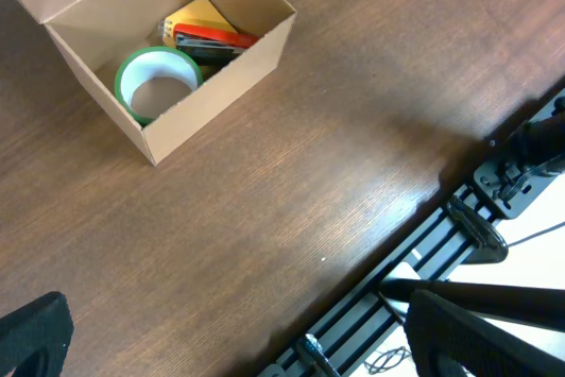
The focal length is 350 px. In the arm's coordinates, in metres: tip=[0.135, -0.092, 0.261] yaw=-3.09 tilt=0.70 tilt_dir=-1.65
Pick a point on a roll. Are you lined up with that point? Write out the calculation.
Roll: pixel (157, 84)
Spot straight below the gripper: (212, 280)
Gap right in the image ~ -0.069 m
Gap up in the image ~ 0.218 m
Image right, in the arm's axes = (cos(yaw), sin(yaw)) = (cos(-3.09), sin(-3.09)) = (-0.999, -0.052)
Image up, in the arm's axes = (-sin(yaw), cos(yaw)) = (0.052, -0.999)
Move = gap right * image right + gap up * image up = -0.069 * (-0.999, -0.052) + 0.218 * (0.052, -0.999) = (0.080, -0.214) m
Target = tip + move = (0.135, -0.092) + (0.080, -0.214) = (0.215, -0.306) m
Length of the move = sqrt(0.080**2 + (-0.214)**2) = 0.228 m
Lined up (within 0.02 m)? 0.228 >= 0.02, so no
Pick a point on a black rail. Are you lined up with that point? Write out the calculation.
Black rail: pixel (434, 259)
Spot straight below the gripper: (212, 280)
Gap right in the image ~ 0.242 m
Gap up in the image ~ 0.023 m
Image right, in the arm's axes = (cos(yaw), sin(yaw)) = (cos(-3.09), sin(-3.09)) = (-0.999, -0.052)
Image up, in the arm's axes = (-sin(yaw), cos(yaw)) = (0.052, -0.999)
Move = gap right * image right + gap up * image up = 0.242 * (-0.999, -0.052) + 0.023 * (0.052, -0.999) = (-0.241, -0.036) m
Target = tip + move = (0.135, -0.092) + (-0.241, -0.036) = (-0.106, -0.128) m
Length of the move = sqrt((-0.241)**2 + (-0.036)**2) = 0.244 m
Lined up (within 0.02 m)? 0.244 >= 0.02, so no
